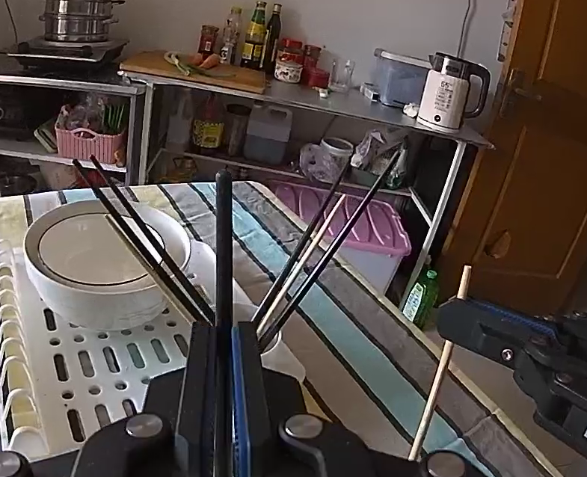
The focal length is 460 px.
Prompt: Estimate the real-world distance between the wooden door seen at (x=576, y=66) and the white bowl seen at (x=105, y=269). Report lengths in centimeters.
Response: Approx. 169 cm

Prompt: Looking at this photo, what's the depth of the white bowl seen at (x=105, y=269)? Report lengths in centimeters.
Response: Approx. 40 cm

Prompt: For my depth test, please say which of the wooden door seen at (x=576, y=66) and the spot at pixel (x=1, y=74) is the farther object.
Response: The wooden door seen at (x=576, y=66)

Prompt: What is the depth value of the spot at pixel (x=107, y=139)? Report lengths in centimeters.
Response: Approx. 131 cm

Prompt: How far back from the lens is the spot at pixel (x=382, y=105)? Report lengths in centimeters.
Response: Approx. 156 cm

Prompt: Check which of the spot at pixel (x=407, y=189) and the spot at pixel (x=459, y=325) is farther from the camera.
Response: The spot at pixel (x=407, y=189)

